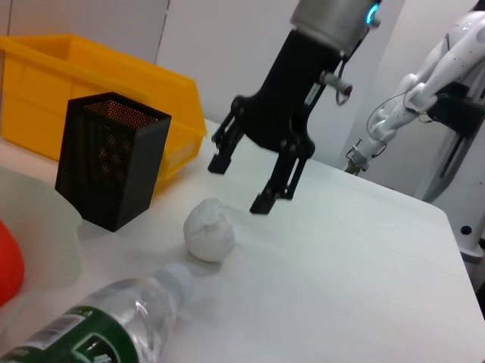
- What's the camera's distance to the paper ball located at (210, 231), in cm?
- 42.3 cm
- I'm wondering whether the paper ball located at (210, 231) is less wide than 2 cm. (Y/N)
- N
